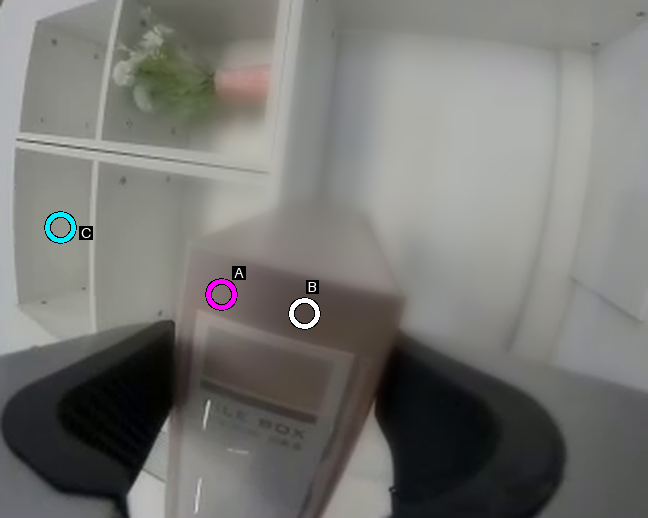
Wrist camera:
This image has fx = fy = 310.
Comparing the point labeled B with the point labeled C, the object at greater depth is the point labeled C.
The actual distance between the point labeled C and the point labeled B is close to 89.4 centimeters.
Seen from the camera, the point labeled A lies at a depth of 6.2 centimeters.
